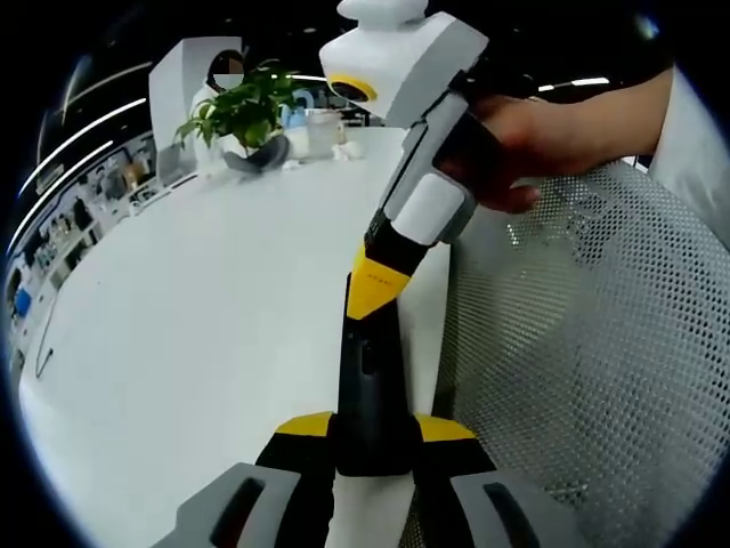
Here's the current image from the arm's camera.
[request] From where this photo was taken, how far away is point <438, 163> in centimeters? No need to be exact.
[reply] 9 cm
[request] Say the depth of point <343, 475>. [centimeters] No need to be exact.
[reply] 10 cm
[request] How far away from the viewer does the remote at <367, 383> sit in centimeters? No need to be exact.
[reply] 13 cm
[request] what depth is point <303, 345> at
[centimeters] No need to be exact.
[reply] 16 cm
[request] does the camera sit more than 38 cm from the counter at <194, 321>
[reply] no
